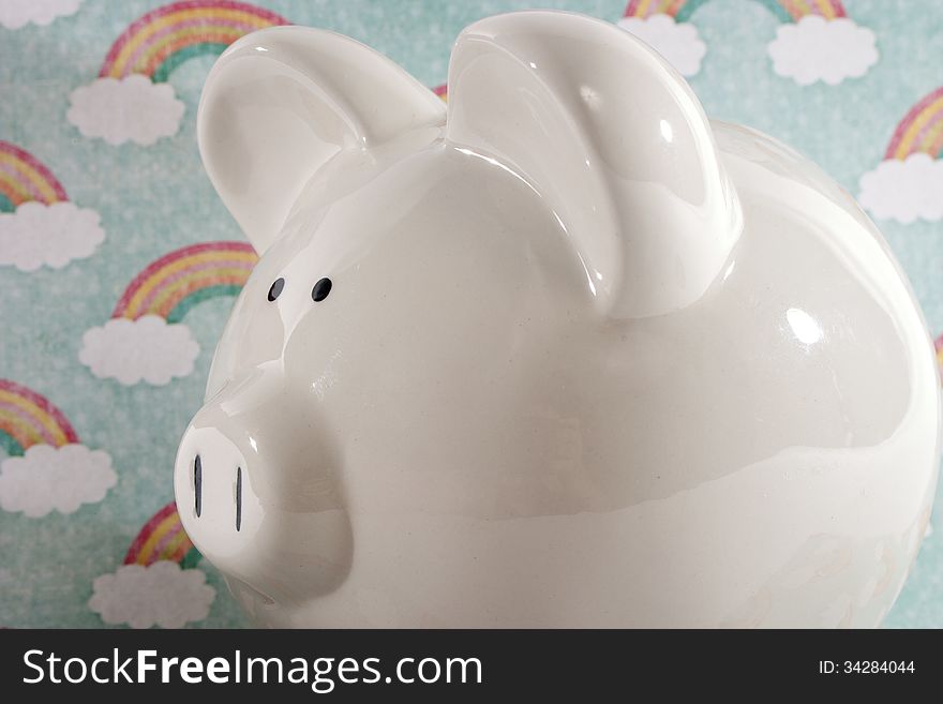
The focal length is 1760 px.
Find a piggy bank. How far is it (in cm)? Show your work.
Location: (544, 349)
Endpoints: (223, 199), (936, 473)
Size in pixels = √((936 − 223)² + (473 − 199)²) = 764 px
Physical size ≈ 17.1 cm
Depth = focal length × physical size ÷ size in pixels = 1760 × 17.1 ÷ 764 = 39.4 cm
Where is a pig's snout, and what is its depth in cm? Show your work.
Location: (264, 495)
Endpoints: (219, 397), (311, 596)
Size in pixels = √((311 − 219)² + (596 − 397)²) = 219 px
Physical size ≈ 5.0 cm
Depth = focal length × physical size ÷ size in pixels = 1760 × 5.0 ÷ 219 = 40.2 cm
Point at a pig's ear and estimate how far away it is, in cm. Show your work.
Location: (601, 151)
Endpoints: (488, 20), (713, 280)
Size in pixels = √((713 − 488)² + (280 − 20)²) = 344 px
Physical size ≈ 7.5 cm
Depth = focal length × physical size ÷ size in pixels = 1760 × 7.5 ÷ 344 = 38.4 cm
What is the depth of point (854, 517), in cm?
39.9
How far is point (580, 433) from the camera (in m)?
0.383
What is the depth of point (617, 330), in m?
0.386
